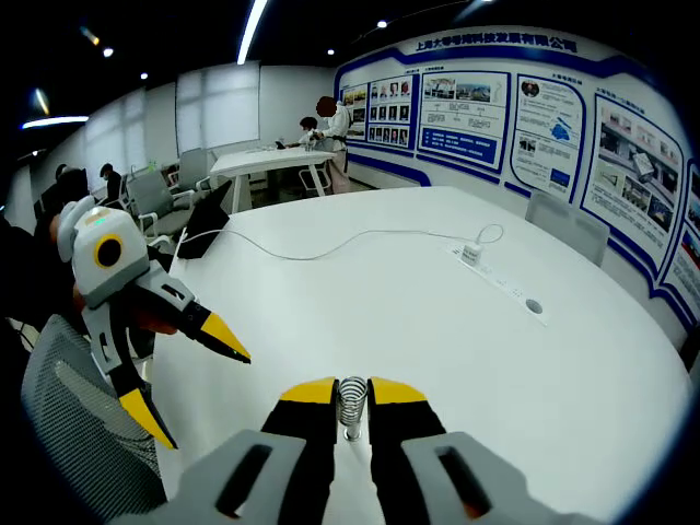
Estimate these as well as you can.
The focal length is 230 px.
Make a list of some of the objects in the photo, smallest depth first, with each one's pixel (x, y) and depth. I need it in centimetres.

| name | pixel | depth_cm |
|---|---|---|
| white power strip | [533, 306] | 33.0 |
| white power adapter | [471, 252] | 41.8 |
| white table | [233, 165] | 167.5 |
| blue white wall poster | [463, 115] | 181.1 |
| blue white wall poster | [389, 98] | 259.6 |
| blue white wall poster | [354, 97] | 322.9 |

